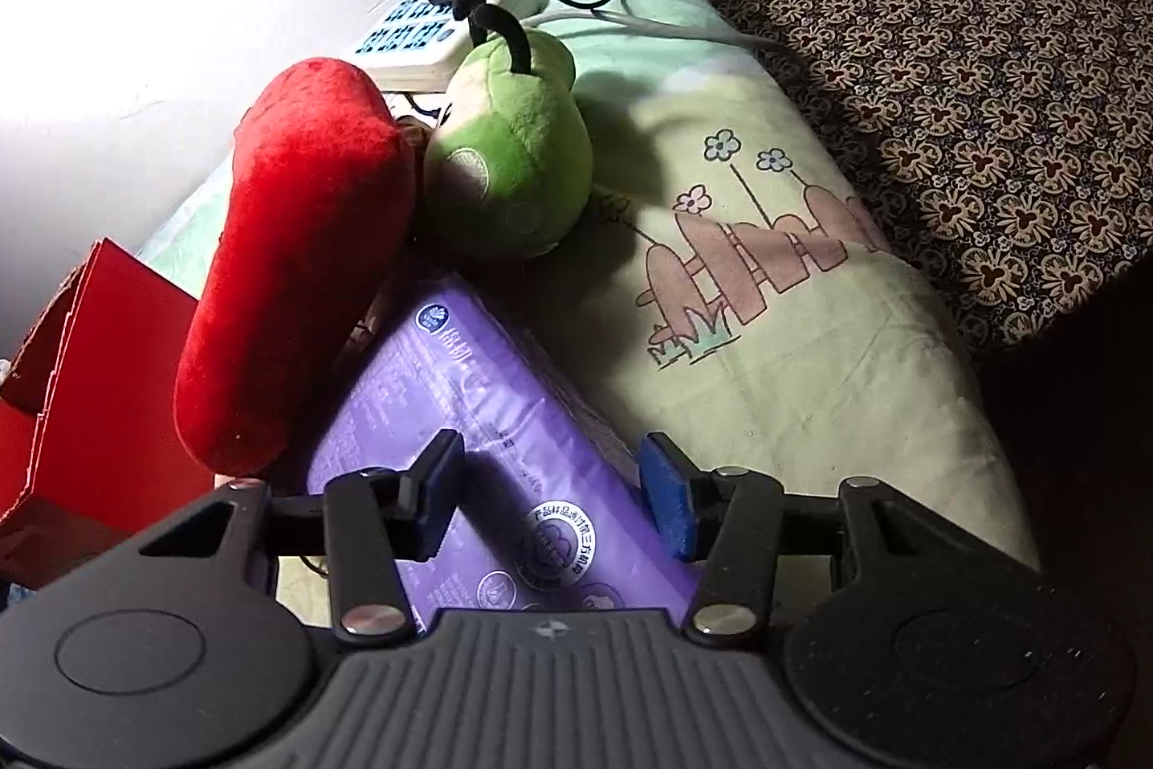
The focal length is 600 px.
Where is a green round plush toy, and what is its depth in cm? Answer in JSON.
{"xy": [509, 147], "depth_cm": 22.5}
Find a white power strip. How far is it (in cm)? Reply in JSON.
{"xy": [416, 45], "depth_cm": 38.3}
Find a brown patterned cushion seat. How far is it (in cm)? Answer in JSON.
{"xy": [991, 34], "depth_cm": 33.5}
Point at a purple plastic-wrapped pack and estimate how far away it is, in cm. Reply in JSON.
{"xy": [549, 528], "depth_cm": 12.2}
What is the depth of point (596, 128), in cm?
29.1
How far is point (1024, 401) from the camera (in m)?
0.24
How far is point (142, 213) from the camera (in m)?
0.61
